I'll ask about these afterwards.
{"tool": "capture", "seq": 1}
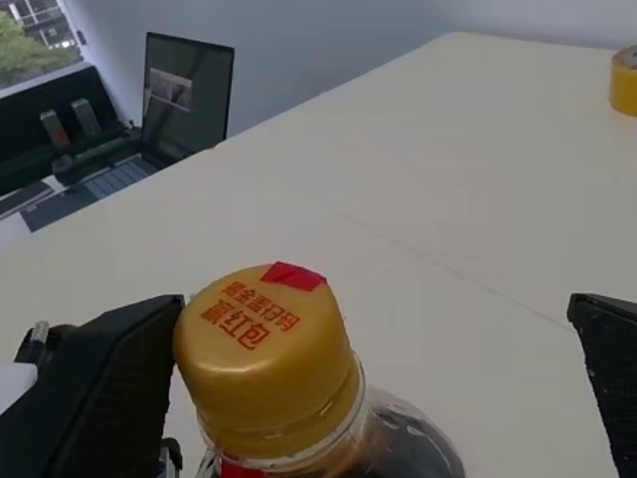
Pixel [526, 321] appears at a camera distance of 31.5 centimetres.
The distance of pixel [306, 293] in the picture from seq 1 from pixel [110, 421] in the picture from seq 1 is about 3.5 centimetres.
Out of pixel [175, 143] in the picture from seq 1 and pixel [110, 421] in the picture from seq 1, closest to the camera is pixel [110, 421] in the picture from seq 1.
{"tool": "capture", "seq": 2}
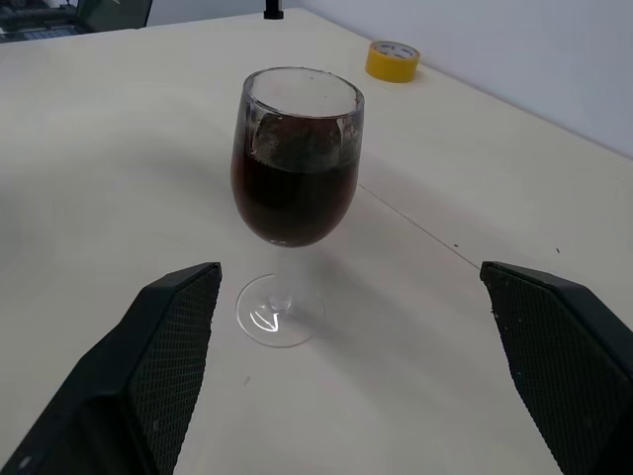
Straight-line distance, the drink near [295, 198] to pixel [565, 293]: 13.8 centimetres.
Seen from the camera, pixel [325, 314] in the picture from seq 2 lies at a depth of 28.8 centimetres.
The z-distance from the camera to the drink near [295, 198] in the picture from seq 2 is 19.7 centimetres.
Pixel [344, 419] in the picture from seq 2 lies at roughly 23.2 centimetres from the camera.
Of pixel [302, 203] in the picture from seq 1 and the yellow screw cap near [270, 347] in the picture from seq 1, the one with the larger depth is pixel [302, 203] in the picture from seq 1.
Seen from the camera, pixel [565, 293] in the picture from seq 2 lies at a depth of 7.4 centimetres.
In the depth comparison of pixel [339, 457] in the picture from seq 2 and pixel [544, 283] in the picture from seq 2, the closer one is pixel [544, 283] in the picture from seq 2.
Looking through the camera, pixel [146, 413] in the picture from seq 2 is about 6.1 centimetres away.
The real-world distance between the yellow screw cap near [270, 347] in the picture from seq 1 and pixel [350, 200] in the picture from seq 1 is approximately 39.9 centimetres.
